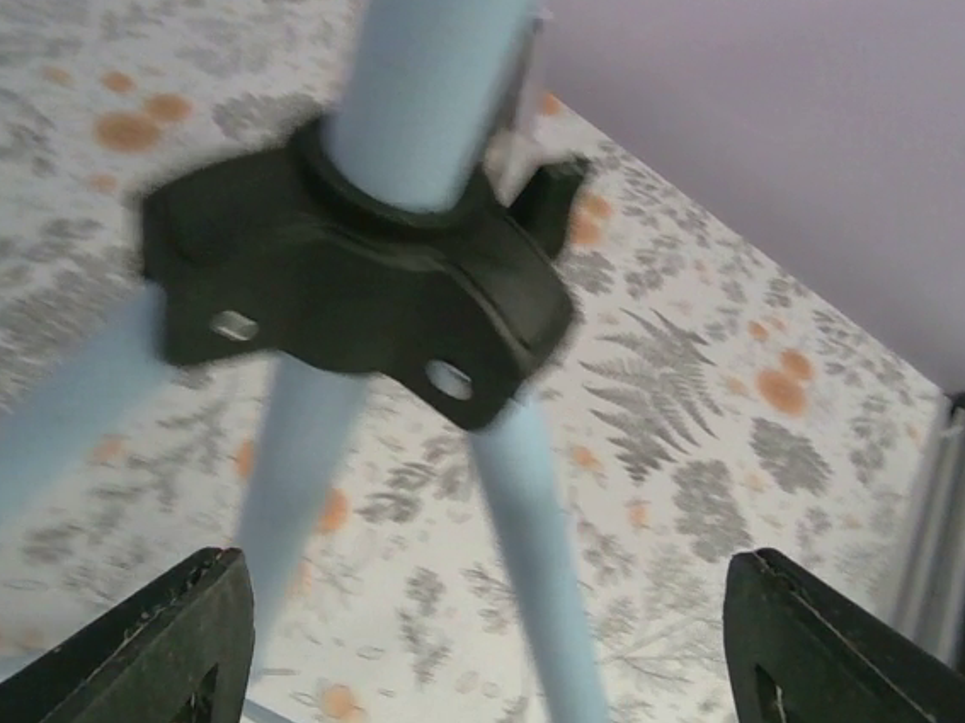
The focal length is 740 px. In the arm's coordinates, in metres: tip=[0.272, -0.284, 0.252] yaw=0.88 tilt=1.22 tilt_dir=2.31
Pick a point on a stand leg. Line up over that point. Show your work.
Stand leg: at (513, 444)
Going straight down, the gripper lands: below the picture
Offset right in the picture ~ 0.005 m
Offset up in the picture ~ 0.025 m
Picture right, in the arm's axes = (cos(yaw), sin(yaw)) = (cos(0.88), sin(0.88)) = (0.637, 0.771)
Picture up, in the arm's axes = (-sin(yaw), cos(yaw)) = (-0.771, 0.637)
Move = offset right * picture right + offset up * picture up = 0.005 * (0.637, 0.771) + 0.025 * (-0.771, 0.637) = (-0.016, 0.020) m
Target = tip + move = (0.272, -0.284) + (-0.016, 0.020) = (0.256, -0.264) m
Length of the move = sqrt((-0.016)**2 + 0.020**2) = 0.026 m
Lined up before the move (within 0.02 m)? 0.026 >= 0.02, so no
